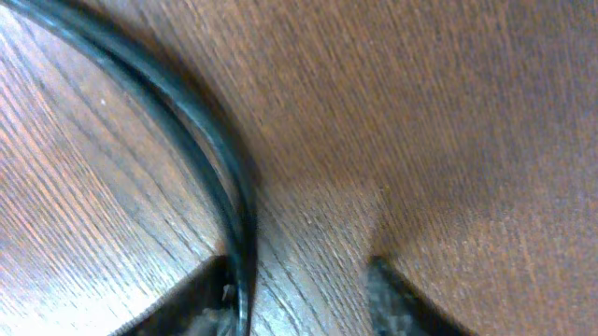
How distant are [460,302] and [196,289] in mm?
88

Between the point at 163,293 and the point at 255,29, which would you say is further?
the point at 163,293

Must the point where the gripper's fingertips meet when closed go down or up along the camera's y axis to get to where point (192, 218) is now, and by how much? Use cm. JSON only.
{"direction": "up", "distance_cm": 1.9}

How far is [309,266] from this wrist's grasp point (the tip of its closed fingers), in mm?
6

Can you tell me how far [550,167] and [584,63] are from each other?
0.097 feet

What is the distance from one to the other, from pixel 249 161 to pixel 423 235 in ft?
0.19

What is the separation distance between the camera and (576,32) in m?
0.08

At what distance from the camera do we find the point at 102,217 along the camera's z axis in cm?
9.1

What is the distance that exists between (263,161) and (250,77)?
0.02 m

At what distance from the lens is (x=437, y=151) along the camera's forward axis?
0.09 meters

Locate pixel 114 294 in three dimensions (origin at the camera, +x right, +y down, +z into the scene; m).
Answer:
(-0.060, 0.042, 0.099)

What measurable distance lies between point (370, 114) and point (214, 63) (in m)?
0.04

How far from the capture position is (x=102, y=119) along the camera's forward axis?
8.3 centimetres

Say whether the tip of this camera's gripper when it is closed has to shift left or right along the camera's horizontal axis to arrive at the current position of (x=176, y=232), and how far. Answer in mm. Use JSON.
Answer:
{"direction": "left", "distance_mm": 37}

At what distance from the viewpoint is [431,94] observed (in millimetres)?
83

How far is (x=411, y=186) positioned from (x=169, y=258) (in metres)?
0.08

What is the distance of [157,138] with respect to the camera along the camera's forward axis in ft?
0.28

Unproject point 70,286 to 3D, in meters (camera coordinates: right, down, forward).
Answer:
(-0.074, 0.039, 0.098)

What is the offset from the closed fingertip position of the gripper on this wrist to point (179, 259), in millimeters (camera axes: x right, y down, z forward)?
(-37, -5, 1)

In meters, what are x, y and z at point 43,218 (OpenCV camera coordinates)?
(-0.077, 0.016, 0.091)

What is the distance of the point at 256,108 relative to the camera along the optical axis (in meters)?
0.08

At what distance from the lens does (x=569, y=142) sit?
8.8 cm

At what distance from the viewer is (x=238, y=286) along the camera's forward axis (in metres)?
0.10
